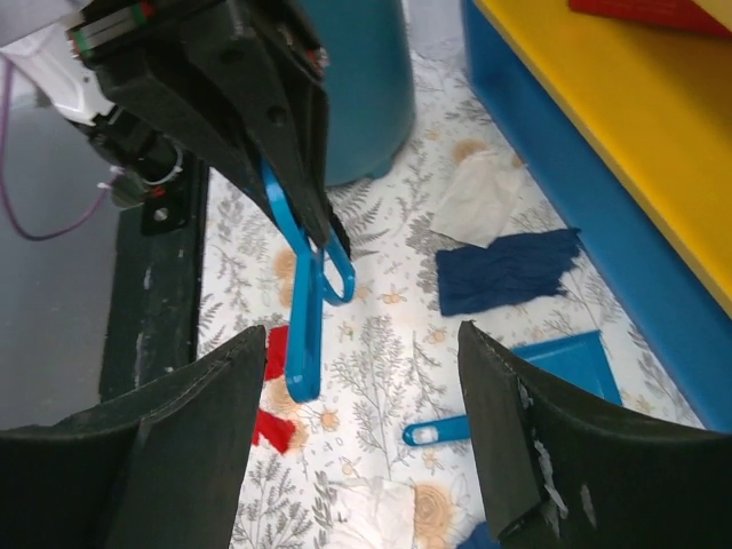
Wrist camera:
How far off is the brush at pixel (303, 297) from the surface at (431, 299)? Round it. My estimate is 27 cm.
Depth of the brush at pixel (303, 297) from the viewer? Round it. It's roughly 20 cm from the lens.
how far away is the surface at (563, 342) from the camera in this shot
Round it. 39 cm or so.
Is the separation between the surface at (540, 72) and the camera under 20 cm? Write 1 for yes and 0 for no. 0
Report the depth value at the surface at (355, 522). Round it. It's about 39 cm away.
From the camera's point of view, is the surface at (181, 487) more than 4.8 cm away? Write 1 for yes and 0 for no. 1
